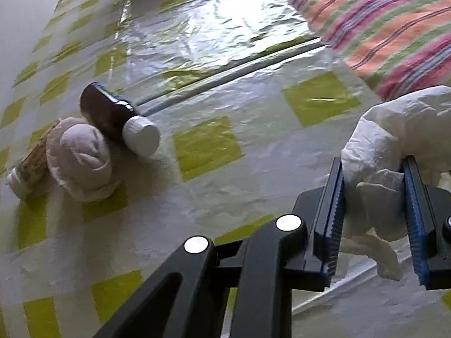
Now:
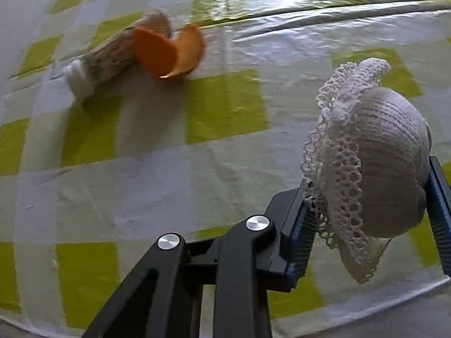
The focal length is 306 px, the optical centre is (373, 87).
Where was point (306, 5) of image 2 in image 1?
[163, 89]
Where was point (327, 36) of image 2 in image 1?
[174, 116]
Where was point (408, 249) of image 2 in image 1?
hidden
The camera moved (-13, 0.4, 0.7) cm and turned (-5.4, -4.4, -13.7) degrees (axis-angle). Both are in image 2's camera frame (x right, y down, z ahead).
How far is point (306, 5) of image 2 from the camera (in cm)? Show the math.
Same point in image 1: (163, 89)
Lens distortion: too large to triangulate
Depth ≈ 27.8 cm
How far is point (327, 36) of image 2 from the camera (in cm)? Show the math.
Same point in image 1: (174, 116)
Lens distortion: too large to triangulate
Depth ≈ 25.3 cm
